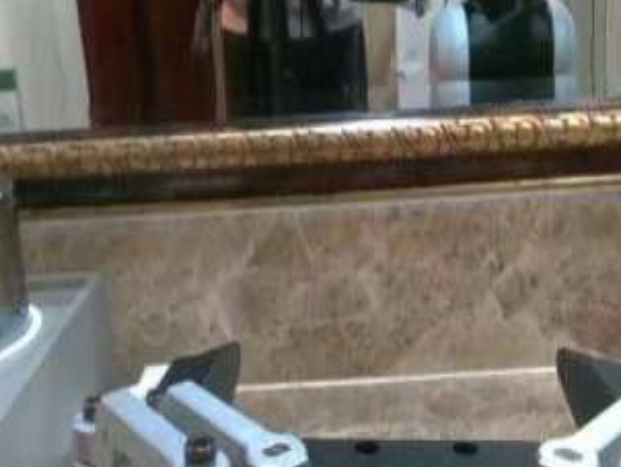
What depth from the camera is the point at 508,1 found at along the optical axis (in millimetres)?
781

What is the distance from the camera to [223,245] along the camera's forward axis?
0.54 m

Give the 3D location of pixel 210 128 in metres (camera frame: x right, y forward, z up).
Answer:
(-0.076, 0.522, 0.062)

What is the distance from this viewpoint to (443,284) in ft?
1.75

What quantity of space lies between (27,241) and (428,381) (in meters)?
0.33

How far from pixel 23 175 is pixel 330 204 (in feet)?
0.76

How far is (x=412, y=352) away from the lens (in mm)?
552

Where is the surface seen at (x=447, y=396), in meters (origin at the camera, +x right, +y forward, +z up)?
(0.110, 0.536, -0.096)

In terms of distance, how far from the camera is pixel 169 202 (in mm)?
533

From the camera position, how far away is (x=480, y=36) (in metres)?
0.80

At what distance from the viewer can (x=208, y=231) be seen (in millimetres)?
537

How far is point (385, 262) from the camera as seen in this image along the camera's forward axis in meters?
0.53

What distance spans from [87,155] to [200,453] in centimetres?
43.0

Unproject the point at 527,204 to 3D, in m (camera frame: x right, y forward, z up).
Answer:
(0.169, 0.511, 0.017)

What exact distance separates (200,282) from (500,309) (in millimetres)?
241

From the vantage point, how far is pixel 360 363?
0.56 metres

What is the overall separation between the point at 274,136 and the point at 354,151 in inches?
2.40
